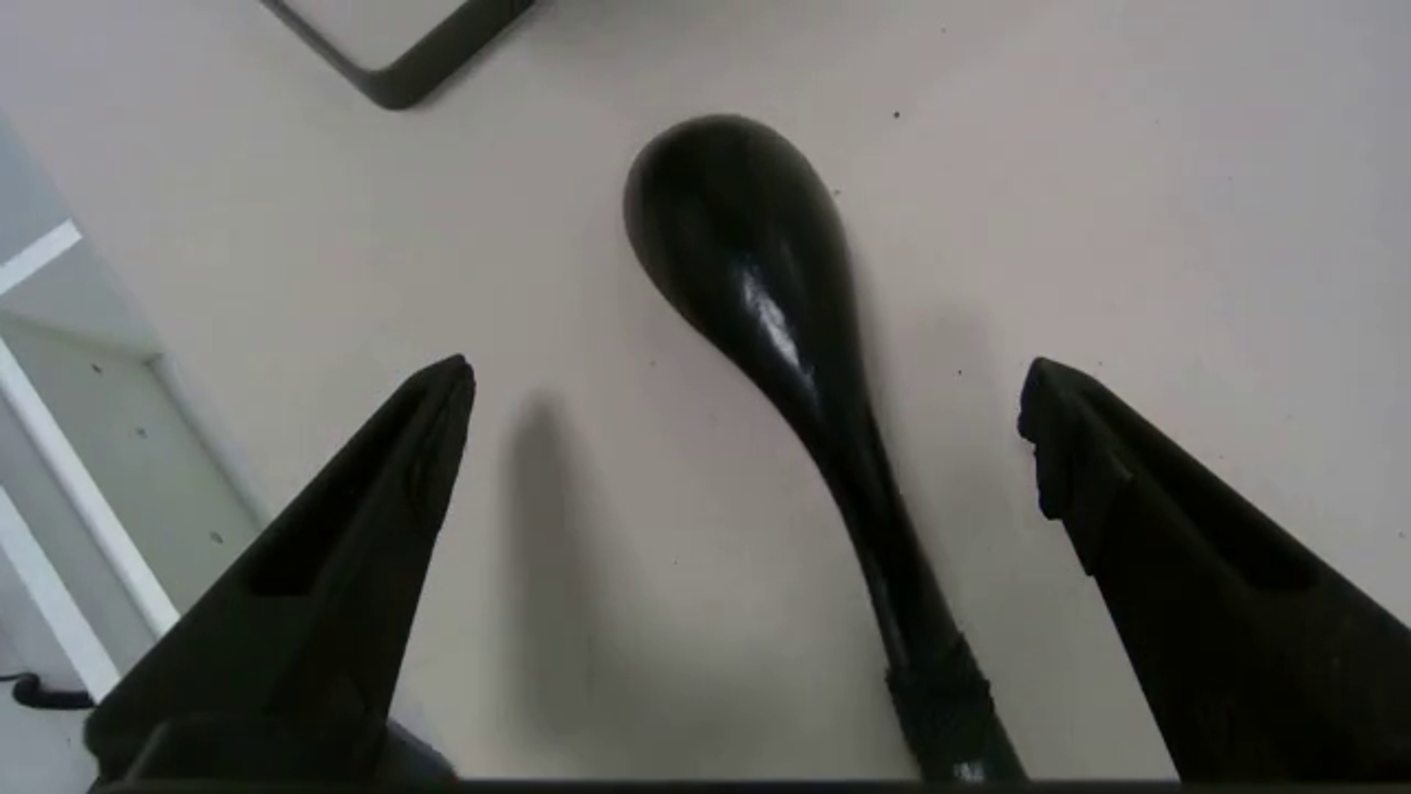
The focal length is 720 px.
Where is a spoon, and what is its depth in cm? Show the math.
Pixel: (759, 263)
Opposite edges: (677, 124), (993, 700)
Apparent size = sqrt((993 - 677)^2 + (700 - 124)^2) = 657 px
Physical size ≈ 12.3 cm
Distance = focal length * physical size / apparent size = 720 * 12.3 / 657 = 13.5 cm
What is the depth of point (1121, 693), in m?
0.136
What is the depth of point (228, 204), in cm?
16.2
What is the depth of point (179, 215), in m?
0.162
